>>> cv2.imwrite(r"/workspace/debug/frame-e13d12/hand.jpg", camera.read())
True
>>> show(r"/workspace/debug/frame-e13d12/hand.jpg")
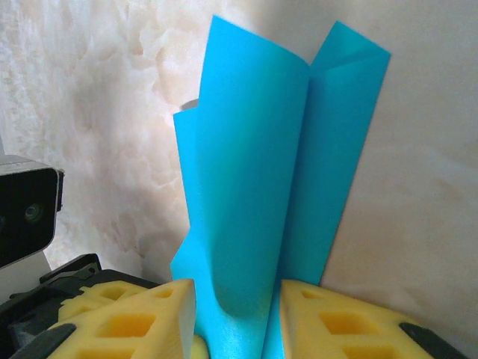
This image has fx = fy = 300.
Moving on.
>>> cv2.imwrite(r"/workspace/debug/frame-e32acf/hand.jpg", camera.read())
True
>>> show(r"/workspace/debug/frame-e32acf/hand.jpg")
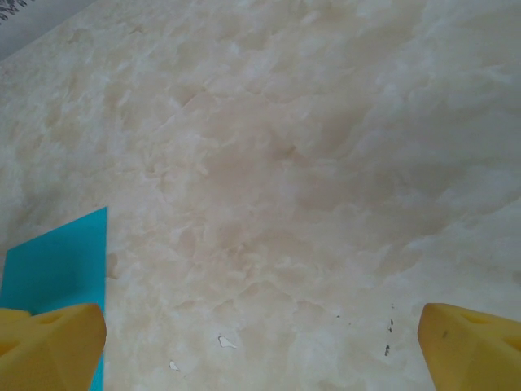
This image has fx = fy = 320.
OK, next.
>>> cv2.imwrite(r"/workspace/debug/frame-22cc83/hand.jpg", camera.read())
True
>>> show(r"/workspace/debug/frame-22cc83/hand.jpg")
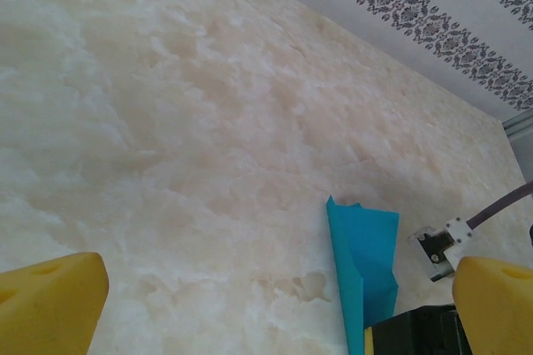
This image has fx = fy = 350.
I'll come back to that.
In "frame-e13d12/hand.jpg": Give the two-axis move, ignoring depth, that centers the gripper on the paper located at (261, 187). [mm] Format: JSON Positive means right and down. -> {"right_mm": 5, "down_mm": -38}
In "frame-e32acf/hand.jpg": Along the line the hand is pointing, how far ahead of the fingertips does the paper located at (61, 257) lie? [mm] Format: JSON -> {"answer_mm": 229}
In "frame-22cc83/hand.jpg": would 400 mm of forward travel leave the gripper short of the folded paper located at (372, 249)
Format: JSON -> {"answer": false}
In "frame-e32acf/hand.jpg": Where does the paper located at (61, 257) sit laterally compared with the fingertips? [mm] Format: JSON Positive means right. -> {"right_mm": -226}
